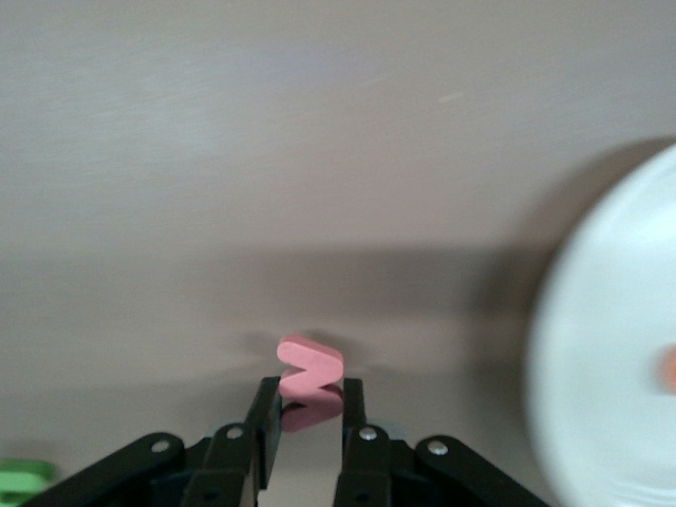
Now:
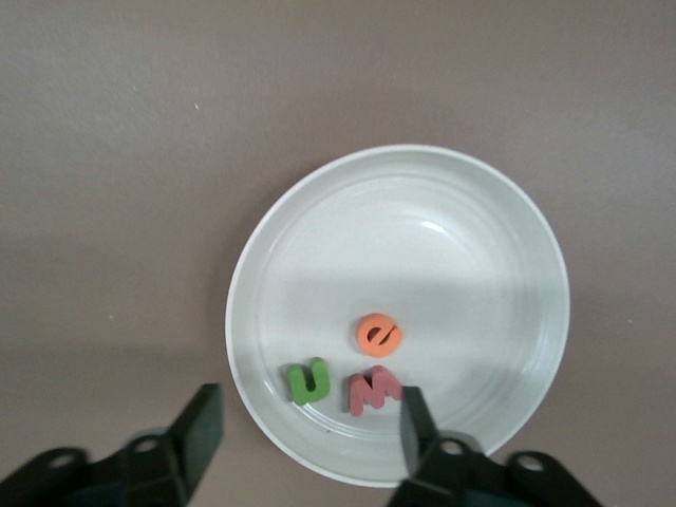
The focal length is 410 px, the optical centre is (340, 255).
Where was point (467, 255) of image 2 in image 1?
out of view
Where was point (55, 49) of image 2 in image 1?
[271, 44]
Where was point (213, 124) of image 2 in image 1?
[474, 120]
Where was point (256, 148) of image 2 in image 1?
[528, 146]
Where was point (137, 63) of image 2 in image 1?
[375, 50]
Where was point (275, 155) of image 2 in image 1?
[552, 153]
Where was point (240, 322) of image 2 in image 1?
[542, 378]
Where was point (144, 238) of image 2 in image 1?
[393, 280]
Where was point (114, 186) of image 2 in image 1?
[353, 217]
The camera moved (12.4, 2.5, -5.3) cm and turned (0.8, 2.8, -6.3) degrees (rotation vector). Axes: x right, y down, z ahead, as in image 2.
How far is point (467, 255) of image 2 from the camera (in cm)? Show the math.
Match in image 1: out of view, so can't triangulate
Estimated depth ≈ 24.7 cm
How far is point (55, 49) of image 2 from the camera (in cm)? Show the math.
Match in image 1: (271, 44)
Lens distortion: small
Without the rotation = (271, 44) rotated by (-0.8, -2.8, 6.3) degrees = (274, 42)
Disparity in x = 274 - 55 = 219 px
Pixels from centre = 274 - 340 = -66 px
Depth = (focal length · move right - pixels from centre · move ahead) / disparity = (410 · 12.4 - (-66) · (-5.3)) / 219 = (5084 - 349.8) / 219 = 4734.2 / 219 = 21.6 cm
